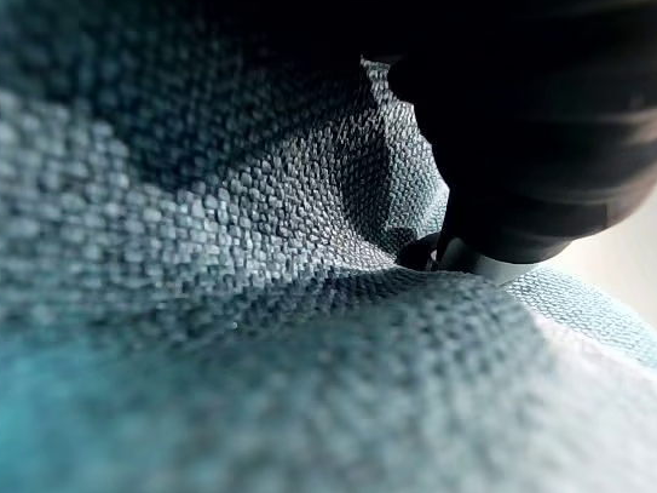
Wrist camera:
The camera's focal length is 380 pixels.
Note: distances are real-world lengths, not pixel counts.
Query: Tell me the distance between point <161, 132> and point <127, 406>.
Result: About 4.4 cm.
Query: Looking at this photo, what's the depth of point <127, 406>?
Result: 5.3 cm from the camera.
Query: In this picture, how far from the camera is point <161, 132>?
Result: The depth is 6.5 cm.
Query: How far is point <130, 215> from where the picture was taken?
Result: Depth: 6.5 cm.
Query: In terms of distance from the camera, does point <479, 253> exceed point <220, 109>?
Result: yes
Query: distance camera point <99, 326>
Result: Somewhere near 6.2 cm.
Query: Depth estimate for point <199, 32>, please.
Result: Roughly 6.7 cm from the viewpoint.
